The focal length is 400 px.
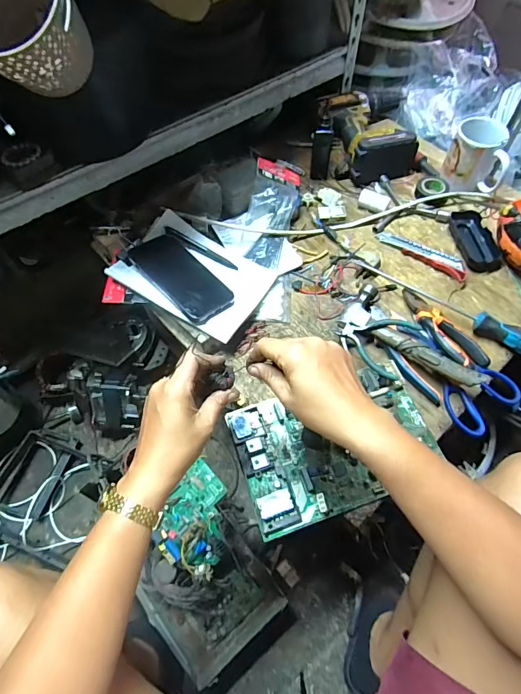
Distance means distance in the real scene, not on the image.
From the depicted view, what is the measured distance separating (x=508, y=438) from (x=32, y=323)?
985mm

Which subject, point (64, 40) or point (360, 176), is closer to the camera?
point (64, 40)

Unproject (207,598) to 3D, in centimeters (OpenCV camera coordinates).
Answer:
(-8.4, 40.1, 64.1)

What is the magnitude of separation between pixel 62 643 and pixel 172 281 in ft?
1.397

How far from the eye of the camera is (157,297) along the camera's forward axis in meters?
0.565

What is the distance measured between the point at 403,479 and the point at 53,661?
0.933 feet

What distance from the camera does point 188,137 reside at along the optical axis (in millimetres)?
722

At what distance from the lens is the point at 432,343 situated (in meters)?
0.574

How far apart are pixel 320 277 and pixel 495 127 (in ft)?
1.309

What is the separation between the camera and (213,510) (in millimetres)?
675

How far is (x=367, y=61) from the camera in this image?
2.892 ft

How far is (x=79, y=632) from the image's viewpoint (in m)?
0.294

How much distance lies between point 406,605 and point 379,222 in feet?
1.898

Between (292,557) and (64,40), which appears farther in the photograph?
(292,557)

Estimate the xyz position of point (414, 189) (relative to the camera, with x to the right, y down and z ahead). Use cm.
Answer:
(28.4, -29.0, 72.5)

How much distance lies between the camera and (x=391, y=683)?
0.419 m

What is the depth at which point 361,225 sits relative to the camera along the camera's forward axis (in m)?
0.693

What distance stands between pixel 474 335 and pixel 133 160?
0.626 metres

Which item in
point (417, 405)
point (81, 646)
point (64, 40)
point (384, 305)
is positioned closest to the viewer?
point (81, 646)

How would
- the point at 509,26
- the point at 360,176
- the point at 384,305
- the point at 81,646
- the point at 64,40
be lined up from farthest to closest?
the point at 509,26, the point at 360,176, the point at 384,305, the point at 64,40, the point at 81,646

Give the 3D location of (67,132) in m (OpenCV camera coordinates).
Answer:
(-0.328, -0.366, 0.667)

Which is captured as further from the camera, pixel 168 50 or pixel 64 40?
pixel 168 50

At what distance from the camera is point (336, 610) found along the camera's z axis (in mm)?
700
